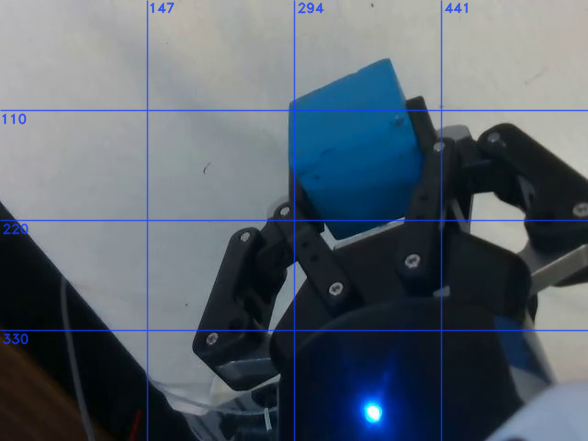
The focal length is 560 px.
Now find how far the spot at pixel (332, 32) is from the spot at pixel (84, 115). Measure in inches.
9.4 inches.
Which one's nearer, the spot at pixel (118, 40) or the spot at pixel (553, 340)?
The spot at pixel (118, 40).
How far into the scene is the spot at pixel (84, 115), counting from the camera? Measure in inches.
20.2 inches.
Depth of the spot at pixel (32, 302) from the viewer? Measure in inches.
29.1 inches.
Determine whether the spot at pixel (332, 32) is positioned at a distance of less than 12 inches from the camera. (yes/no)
No.
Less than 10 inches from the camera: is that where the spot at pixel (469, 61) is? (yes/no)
No.
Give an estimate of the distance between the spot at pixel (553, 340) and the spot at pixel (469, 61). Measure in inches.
15.0 inches.
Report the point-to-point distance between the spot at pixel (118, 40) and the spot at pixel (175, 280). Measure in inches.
11.5 inches.
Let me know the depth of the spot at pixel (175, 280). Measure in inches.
26.0 inches.
